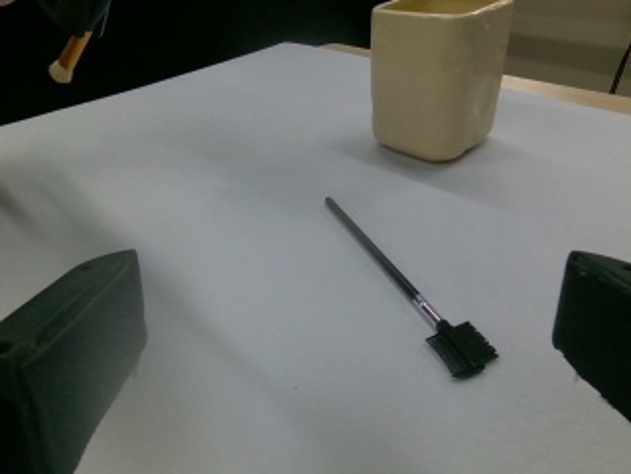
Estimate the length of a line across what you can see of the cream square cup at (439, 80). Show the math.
Actual size ≈ 9.6 cm
Edges: (371, 80), (499, 80)
Size in the image = 499 − 371 = 128 px
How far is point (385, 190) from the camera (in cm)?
32.0
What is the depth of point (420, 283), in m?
0.24
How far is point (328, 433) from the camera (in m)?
0.18
